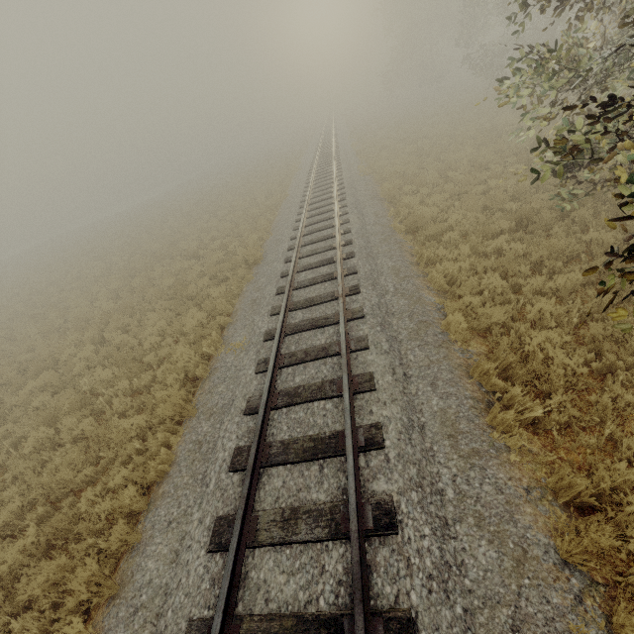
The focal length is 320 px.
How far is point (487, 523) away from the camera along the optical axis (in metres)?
3.61

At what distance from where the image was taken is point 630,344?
5.12 m

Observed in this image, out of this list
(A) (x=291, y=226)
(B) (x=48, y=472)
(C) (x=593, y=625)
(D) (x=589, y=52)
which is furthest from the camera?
(A) (x=291, y=226)

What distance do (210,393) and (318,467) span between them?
339cm

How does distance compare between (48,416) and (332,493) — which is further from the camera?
(48,416)

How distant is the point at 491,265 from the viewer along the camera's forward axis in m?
7.77

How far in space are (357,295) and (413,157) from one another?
48.4 ft

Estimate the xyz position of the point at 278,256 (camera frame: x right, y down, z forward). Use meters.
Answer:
(-1.47, -2.35, 12.20)

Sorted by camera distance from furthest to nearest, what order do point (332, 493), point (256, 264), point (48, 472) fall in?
point (256, 264), point (48, 472), point (332, 493)

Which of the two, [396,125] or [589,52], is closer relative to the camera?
[589,52]

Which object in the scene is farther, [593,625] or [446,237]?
[446,237]

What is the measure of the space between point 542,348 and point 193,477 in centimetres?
654

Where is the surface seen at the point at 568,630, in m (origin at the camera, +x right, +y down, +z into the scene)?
(2.25, 2.80, 2.84)

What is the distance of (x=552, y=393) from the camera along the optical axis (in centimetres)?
473

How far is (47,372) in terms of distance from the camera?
33.6 ft

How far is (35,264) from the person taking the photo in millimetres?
33094

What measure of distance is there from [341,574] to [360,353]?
11.7 ft

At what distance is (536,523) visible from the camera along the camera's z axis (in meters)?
3.54

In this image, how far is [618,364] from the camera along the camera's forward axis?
4910 mm

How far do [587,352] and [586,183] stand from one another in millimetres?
7411

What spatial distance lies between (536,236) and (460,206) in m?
3.86

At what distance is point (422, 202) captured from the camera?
520 inches
